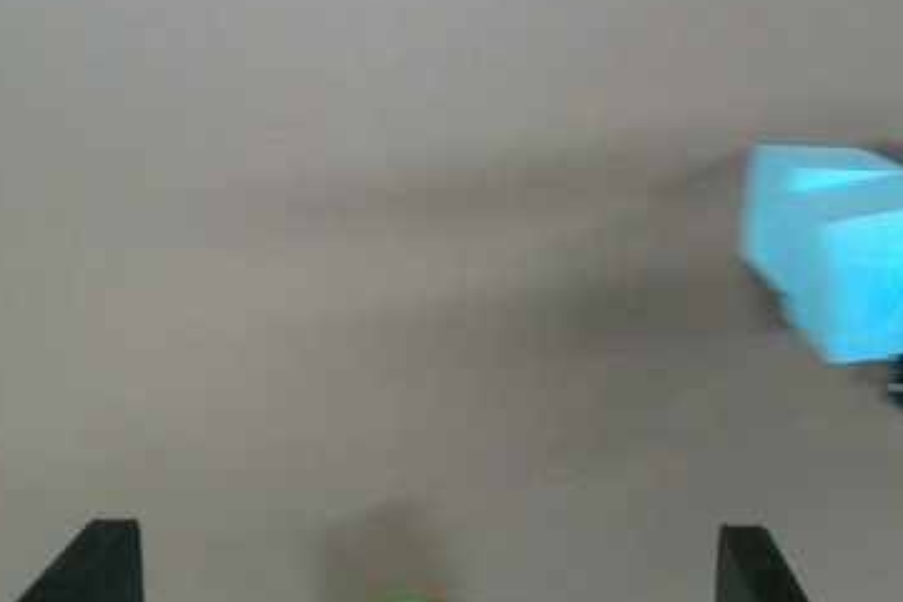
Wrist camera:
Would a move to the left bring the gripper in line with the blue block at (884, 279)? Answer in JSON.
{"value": false}
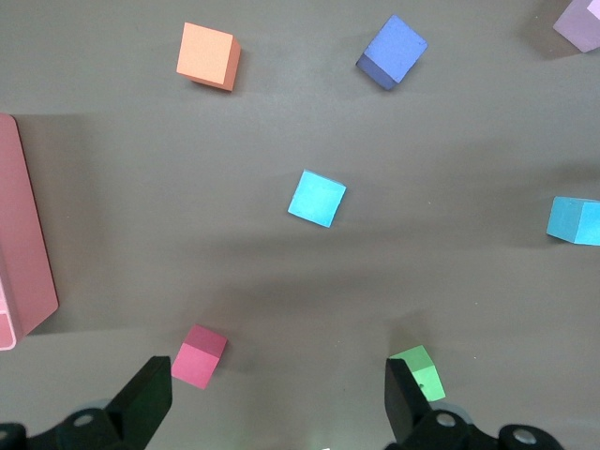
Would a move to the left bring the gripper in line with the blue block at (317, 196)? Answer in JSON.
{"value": false}
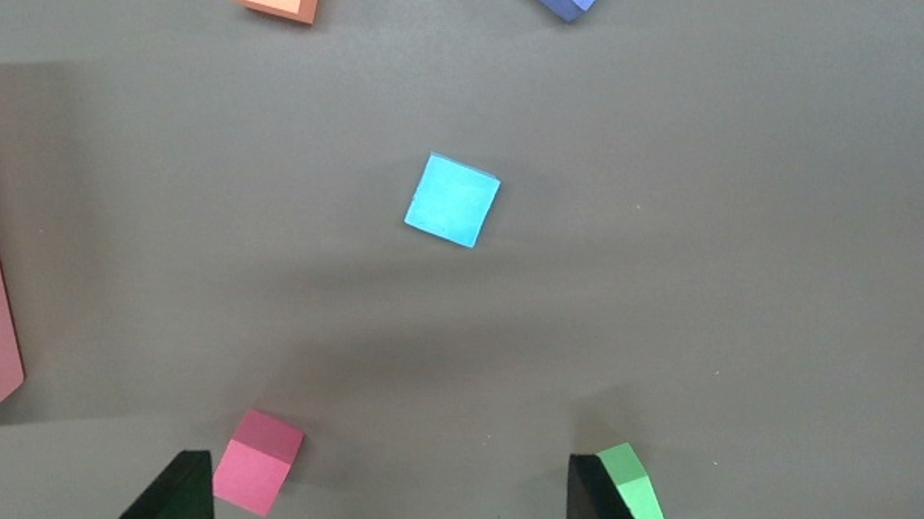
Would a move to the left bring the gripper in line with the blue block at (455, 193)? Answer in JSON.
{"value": false}
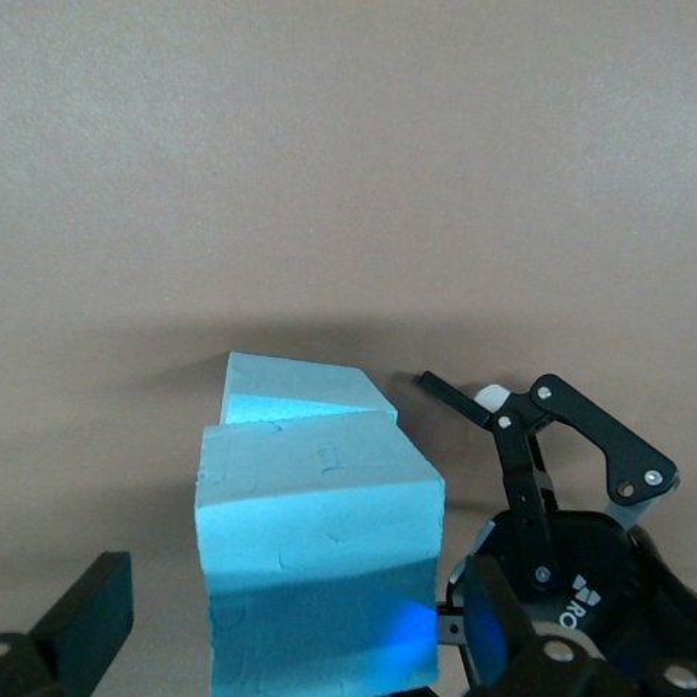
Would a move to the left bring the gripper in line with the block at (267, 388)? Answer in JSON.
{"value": true}
